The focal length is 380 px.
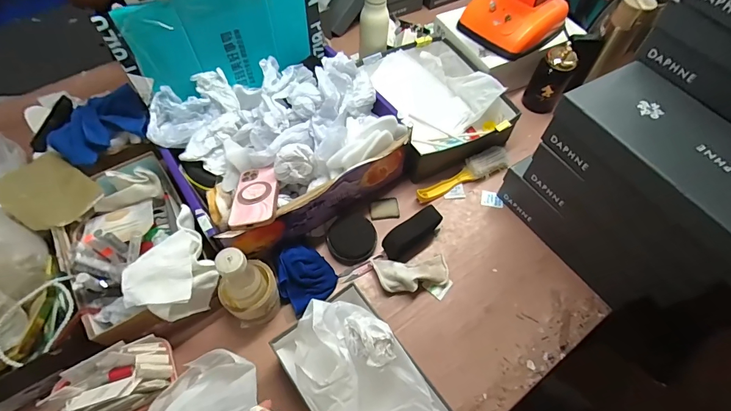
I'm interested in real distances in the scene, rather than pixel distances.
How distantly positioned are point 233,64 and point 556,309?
733mm

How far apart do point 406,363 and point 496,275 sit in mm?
266

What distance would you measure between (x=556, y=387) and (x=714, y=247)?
34.53 inches

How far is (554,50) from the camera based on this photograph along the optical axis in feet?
2.69

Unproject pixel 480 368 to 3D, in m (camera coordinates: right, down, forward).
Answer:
(0.191, 0.271, 0.629)

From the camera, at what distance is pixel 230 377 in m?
0.52

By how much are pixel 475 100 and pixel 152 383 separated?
788 millimetres

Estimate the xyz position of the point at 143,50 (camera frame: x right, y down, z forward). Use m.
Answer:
(-0.358, -0.249, 0.609)

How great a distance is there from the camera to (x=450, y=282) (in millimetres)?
695

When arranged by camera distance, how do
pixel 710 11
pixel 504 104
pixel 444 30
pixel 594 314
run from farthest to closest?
pixel 444 30 → pixel 504 104 → pixel 594 314 → pixel 710 11

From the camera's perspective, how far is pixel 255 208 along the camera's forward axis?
23.78 inches

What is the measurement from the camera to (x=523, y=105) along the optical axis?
0.92 metres

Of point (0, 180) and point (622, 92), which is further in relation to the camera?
point (0, 180)

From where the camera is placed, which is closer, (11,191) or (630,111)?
(630,111)

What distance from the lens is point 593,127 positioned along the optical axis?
0.52 meters

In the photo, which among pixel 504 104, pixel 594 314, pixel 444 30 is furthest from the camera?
pixel 444 30

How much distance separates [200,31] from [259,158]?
0.747 feet

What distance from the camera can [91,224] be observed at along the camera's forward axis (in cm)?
67.6

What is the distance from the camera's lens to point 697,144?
0.50 meters

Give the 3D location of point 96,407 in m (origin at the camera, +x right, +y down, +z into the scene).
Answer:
(-0.359, 0.270, 0.507)

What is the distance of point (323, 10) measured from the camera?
0.99 metres

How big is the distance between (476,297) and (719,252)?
1.119 feet
